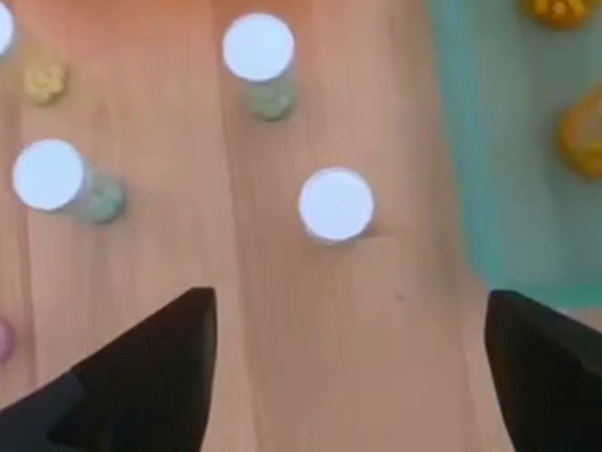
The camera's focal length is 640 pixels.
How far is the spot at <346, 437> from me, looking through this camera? 10.9in
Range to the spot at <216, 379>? 11.0in
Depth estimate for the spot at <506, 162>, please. 11.4in
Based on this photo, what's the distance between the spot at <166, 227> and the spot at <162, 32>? 3.7in
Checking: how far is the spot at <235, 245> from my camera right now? 11.3in
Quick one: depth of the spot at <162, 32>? 11.8in
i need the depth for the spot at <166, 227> 11.4in
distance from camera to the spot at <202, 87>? 11.6in
